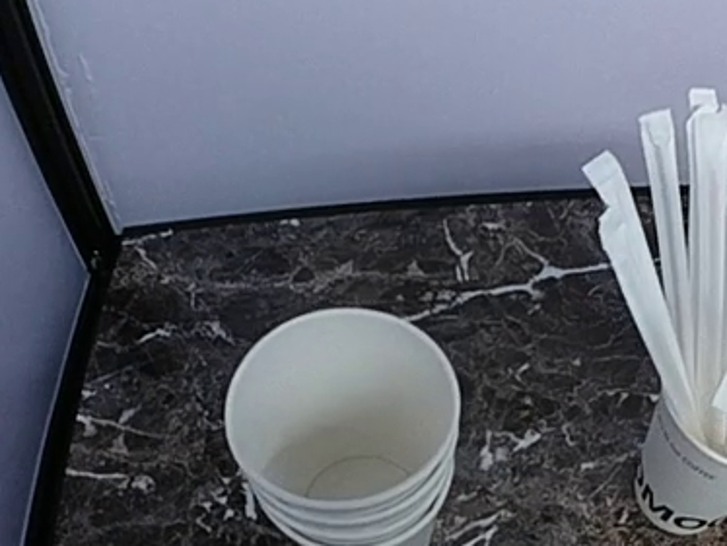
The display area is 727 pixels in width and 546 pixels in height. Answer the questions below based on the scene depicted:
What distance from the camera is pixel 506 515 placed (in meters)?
0.365

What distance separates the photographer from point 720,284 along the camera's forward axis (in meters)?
0.275

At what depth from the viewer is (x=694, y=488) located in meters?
0.291

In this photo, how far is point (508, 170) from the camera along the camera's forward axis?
573 mm

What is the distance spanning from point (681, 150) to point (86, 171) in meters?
0.534

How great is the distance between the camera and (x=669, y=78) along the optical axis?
505 mm

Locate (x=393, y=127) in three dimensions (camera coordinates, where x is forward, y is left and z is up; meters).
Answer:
(0.542, -0.024, 0.120)

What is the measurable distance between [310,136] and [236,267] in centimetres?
12.3

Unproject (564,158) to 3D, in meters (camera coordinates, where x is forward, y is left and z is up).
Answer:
(0.564, -0.176, 0.103)

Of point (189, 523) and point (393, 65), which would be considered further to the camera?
point (393, 65)

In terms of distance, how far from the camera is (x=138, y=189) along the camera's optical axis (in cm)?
57.5

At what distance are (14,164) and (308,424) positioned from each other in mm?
338

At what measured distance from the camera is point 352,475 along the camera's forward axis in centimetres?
33.7

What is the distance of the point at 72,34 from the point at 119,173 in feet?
0.454

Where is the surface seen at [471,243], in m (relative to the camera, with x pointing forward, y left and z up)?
(0.526, -0.086, 0.023)

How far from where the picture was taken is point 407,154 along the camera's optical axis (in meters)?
0.561

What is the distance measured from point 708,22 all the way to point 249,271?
0.423m

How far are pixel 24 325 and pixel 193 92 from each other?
0.740 feet

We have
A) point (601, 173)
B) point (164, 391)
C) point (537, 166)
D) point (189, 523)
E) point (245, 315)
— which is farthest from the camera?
point (537, 166)

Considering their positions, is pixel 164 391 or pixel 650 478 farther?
pixel 164 391

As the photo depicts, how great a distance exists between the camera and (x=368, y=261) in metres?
0.521

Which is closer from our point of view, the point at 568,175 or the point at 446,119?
the point at 446,119

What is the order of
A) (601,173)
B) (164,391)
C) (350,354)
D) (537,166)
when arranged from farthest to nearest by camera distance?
(537,166)
(164,391)
(350,354)
(601,173)
